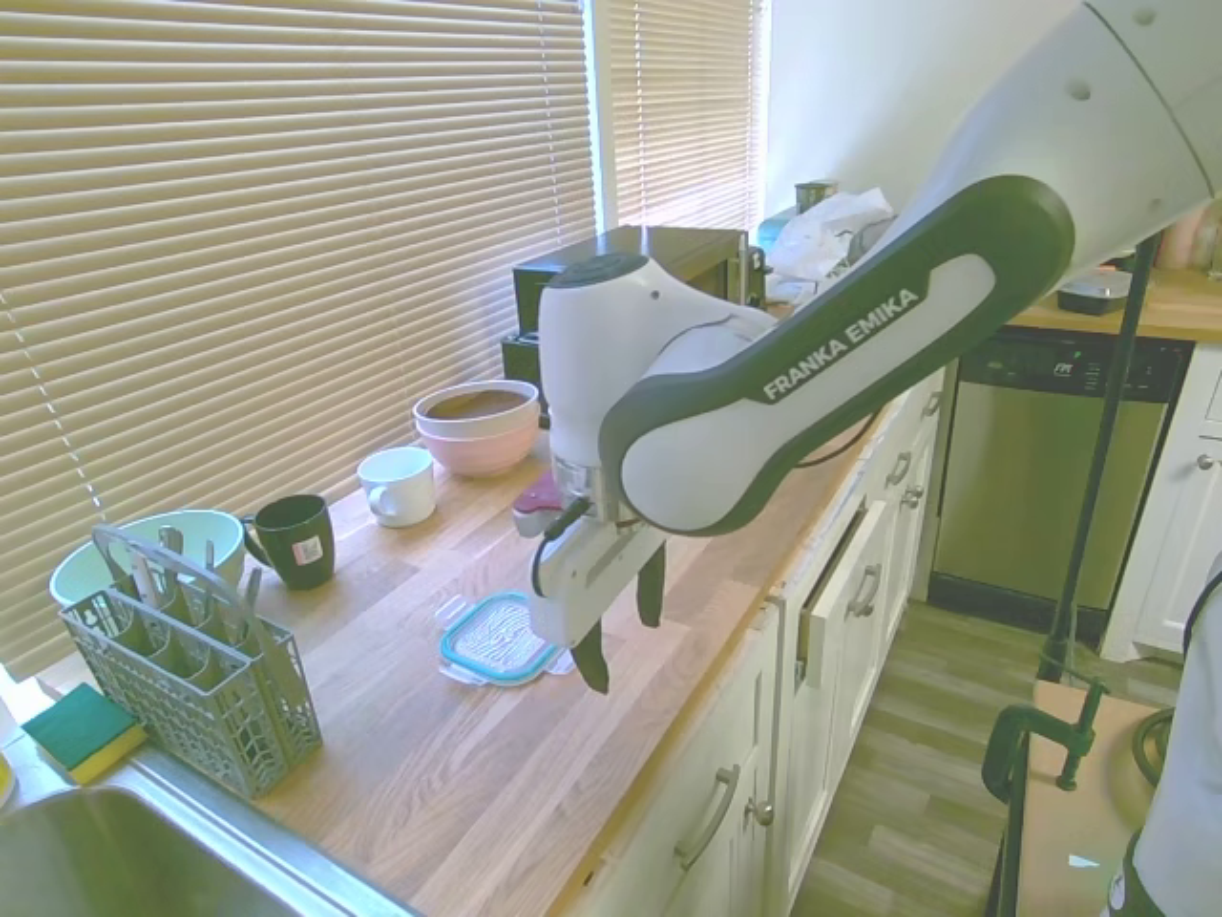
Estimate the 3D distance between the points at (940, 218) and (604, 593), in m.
0.346
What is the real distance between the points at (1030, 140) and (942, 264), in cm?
6.4
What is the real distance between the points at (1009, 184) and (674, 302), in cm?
20.2
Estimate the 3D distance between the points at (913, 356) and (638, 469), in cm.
14.9
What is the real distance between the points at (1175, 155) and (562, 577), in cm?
39.8
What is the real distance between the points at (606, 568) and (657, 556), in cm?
10.6
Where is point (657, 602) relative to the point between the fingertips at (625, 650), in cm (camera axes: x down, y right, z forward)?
-4.0, 3.0, 1.1
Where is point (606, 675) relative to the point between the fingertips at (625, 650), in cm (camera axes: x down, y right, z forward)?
0.8, -1.7, -5.0
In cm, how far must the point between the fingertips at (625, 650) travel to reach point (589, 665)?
5.8
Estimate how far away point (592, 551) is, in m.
0.536
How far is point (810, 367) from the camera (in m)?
0.366
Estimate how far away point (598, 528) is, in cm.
54.4
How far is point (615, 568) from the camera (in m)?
0.575
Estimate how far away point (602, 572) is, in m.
0.558
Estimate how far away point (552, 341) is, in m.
0.498
